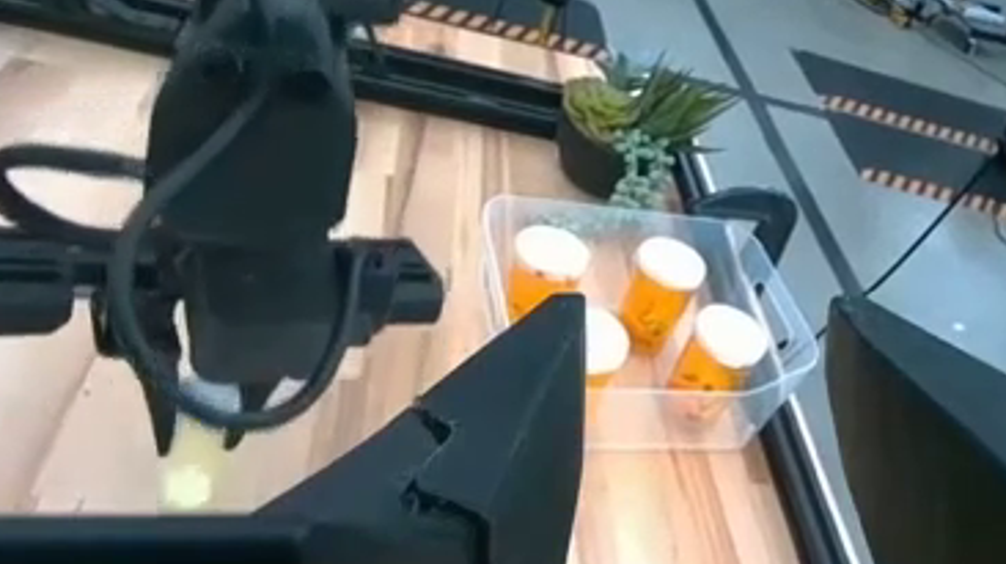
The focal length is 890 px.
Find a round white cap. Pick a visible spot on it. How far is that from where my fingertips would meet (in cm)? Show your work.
Where the fingertips would meet: at (719, 328), depth ≈ 10.9 cm
Round white cap: at (729, 334), depth ≈ 54.1 cm
Forward = object depth − fingertip depth = 54.1 − 10.9 = 43.2 cm
Right of the fingertips ≈ 4.8 cm
Down from the fingertips ≈ 7.7 cm
Distance = √(forward² + right² + down²) = √(43.2² + 4.8² + 7.7²) = 44.1 cm
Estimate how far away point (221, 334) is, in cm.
30.4
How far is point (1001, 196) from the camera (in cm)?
331.1
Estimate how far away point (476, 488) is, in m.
0.061
